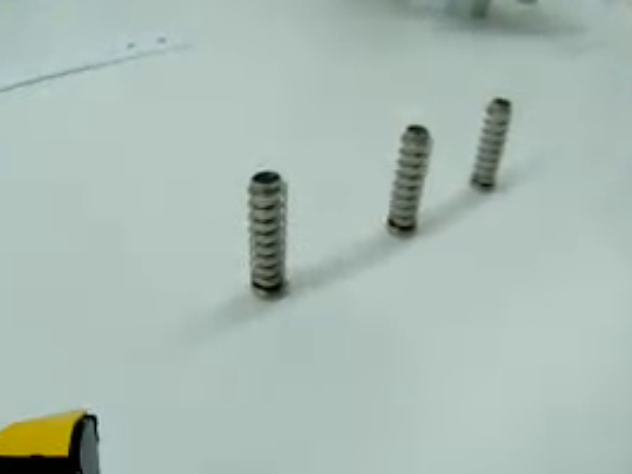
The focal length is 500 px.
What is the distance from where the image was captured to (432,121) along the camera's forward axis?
374 mm

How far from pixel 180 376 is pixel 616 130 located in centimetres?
41.1

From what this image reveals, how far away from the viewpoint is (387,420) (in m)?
0.17

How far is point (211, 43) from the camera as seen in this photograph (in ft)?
1.65

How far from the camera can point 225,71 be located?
43.7 cm

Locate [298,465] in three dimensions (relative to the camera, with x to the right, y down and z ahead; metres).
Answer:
(-0.008, 0.079, 0.160)

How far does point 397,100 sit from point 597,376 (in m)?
0.28

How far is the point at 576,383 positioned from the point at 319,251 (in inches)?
5.38

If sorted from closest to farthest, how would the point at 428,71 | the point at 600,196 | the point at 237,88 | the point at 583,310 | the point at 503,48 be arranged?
the point at 583,310 → the point at 600,196 → the point at 237,88 → the point at 428,71 → the point at 503,48

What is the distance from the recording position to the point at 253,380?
0.19m

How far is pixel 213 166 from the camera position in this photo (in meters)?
0.31

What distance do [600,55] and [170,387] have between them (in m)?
0.69

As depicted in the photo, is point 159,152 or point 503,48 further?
point 503,48

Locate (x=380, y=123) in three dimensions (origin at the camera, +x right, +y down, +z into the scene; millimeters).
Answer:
(48, -84, 366)

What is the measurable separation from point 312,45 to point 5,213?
1.191ft

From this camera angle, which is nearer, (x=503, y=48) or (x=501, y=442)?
(x=501, y=442)

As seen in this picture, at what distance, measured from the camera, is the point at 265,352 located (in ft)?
0.65

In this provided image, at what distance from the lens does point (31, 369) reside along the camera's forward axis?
0.589 feet

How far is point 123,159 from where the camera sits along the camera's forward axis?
309 mm

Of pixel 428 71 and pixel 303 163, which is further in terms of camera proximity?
pixel 428 71

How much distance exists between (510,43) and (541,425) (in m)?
0.55

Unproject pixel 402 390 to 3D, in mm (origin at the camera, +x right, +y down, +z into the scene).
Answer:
(32, 60, 186)

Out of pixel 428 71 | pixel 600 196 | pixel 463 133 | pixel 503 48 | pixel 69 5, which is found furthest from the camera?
pixel 69 5
